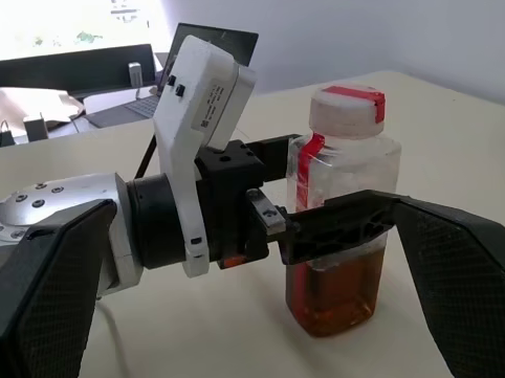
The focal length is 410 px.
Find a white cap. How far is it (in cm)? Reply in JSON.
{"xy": [347, 110], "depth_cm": 22.1}
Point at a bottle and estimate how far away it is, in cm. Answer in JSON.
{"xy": [345, 157], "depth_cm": 22.6}
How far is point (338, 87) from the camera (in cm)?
24.1
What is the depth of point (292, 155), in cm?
24.6
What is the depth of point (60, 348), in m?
0.069
